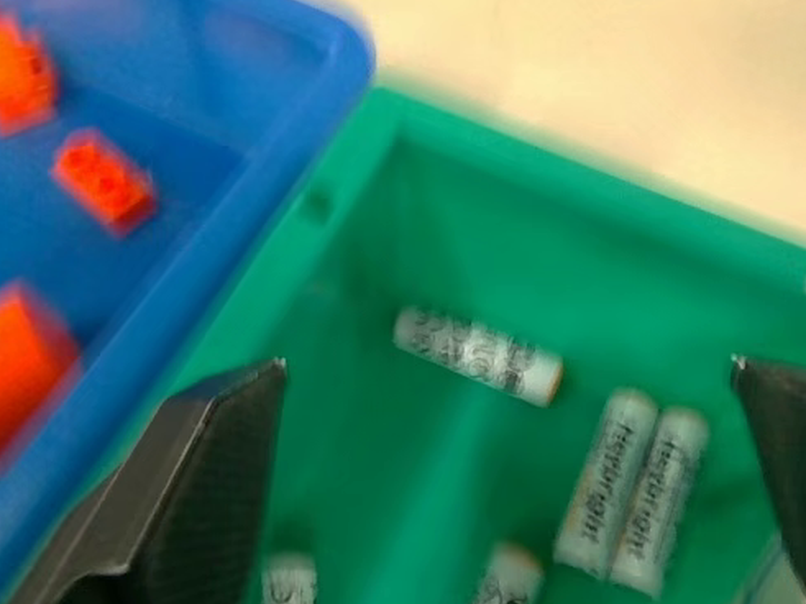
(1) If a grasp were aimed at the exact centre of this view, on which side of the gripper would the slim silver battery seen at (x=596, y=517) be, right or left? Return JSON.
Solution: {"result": "right"}
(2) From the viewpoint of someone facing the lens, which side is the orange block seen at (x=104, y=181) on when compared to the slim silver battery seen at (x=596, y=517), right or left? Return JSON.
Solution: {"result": "right"}
